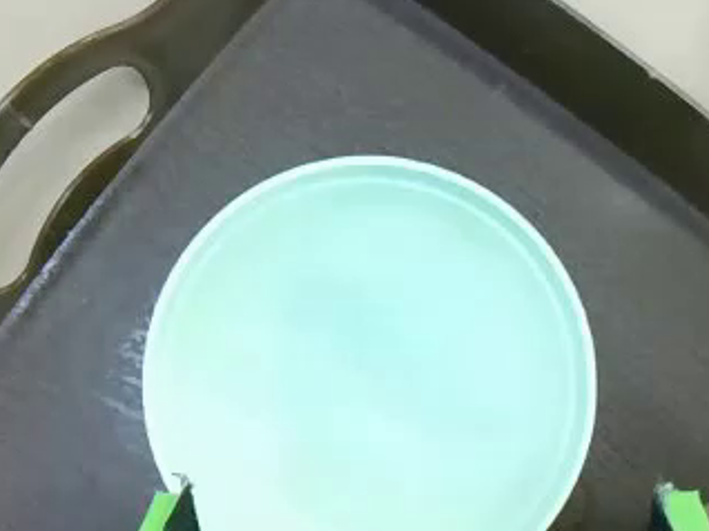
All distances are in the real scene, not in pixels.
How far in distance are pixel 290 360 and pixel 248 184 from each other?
0.075 metres

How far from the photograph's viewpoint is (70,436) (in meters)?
0.238

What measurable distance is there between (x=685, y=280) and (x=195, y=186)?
0.166 meters

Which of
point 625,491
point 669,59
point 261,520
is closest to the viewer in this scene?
point 261,520

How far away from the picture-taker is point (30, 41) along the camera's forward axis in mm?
264

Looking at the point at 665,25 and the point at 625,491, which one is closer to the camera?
the point at 625,491

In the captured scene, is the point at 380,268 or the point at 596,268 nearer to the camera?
the point at 380,268

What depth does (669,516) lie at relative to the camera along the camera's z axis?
0.384ft

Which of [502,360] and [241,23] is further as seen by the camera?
[241,23]

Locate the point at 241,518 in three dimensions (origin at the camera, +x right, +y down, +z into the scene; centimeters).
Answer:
(-2.8, 6.0, 18.7)

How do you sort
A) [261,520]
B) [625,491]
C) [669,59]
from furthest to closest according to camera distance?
1. [669,59]
2. [625,491]
3. [261,520]

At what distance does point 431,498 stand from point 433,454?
0.012m

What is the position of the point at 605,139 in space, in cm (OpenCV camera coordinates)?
(8.5, -4.4, 26.5)

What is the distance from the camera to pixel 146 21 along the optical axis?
0.793 ft

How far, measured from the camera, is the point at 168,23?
246 millimetres

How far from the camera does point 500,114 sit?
0.264 metres

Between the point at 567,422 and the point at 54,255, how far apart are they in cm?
16.5

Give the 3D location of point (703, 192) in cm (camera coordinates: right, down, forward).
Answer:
(11.9, -2.5, 25.9)

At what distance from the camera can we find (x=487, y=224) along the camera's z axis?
0.202 meters

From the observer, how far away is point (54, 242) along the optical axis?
250mm

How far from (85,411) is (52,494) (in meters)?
0.028

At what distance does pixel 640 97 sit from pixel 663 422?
10.8 cm

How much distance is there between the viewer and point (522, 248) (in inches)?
7.92
